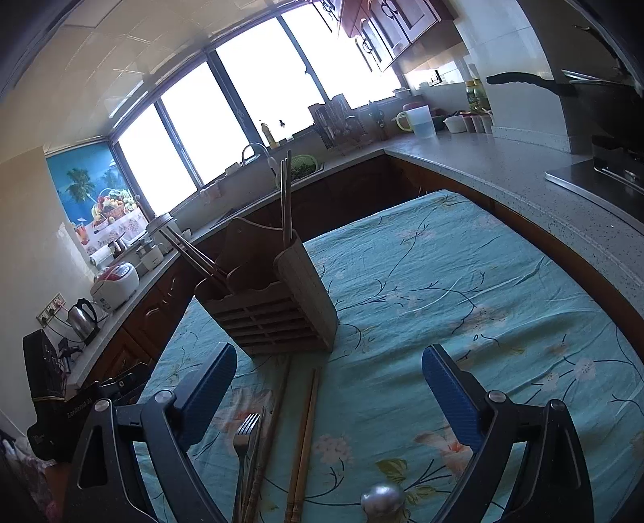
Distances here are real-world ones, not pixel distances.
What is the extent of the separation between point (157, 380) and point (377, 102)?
1931mm

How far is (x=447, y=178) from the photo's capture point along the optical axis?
52.6 centimetres

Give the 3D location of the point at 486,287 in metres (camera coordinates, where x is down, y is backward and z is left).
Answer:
(0.014, -0.251, -0.188)

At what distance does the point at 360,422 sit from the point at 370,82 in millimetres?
2007

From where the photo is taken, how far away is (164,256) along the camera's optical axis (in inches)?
59.46

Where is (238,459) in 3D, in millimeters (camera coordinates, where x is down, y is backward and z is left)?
(199, -201, 96)

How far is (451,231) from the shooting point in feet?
1.231

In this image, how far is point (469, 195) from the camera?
447 mm

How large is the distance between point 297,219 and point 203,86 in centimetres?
144.7

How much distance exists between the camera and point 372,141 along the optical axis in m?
1.408

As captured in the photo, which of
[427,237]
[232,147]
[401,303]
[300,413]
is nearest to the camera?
[300,413]

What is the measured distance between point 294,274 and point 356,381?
0.128 meters

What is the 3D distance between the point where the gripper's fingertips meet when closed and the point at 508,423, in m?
0.096

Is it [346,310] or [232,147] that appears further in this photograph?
[232,147]

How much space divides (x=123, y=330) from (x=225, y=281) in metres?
0.981

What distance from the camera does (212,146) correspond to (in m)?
1.630

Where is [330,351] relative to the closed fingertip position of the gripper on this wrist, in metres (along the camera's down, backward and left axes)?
(0.053, -0.158, -0.003)

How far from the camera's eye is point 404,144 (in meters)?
0.988

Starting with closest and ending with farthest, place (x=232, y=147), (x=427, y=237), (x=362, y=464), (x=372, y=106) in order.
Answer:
(x=362, y=464), (x=427, y=237), (x=372, y=106), (x=232, y=147)

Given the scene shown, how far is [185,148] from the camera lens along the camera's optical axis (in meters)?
1.608

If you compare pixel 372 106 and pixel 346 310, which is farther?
pixel 372 106

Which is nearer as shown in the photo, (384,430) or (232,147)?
(384,430)

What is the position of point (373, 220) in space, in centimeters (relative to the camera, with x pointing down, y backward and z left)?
(-12.1, -52.4, -10.1)

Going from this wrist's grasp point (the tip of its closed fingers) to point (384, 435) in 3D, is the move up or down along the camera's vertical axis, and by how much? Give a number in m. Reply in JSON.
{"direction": "down", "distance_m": 0.101}

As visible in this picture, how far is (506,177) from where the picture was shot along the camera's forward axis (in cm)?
33.5

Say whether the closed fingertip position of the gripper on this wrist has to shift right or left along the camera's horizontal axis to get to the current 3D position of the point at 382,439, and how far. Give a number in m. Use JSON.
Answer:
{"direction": "right", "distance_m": 0.046}

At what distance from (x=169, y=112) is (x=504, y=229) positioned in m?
2.324
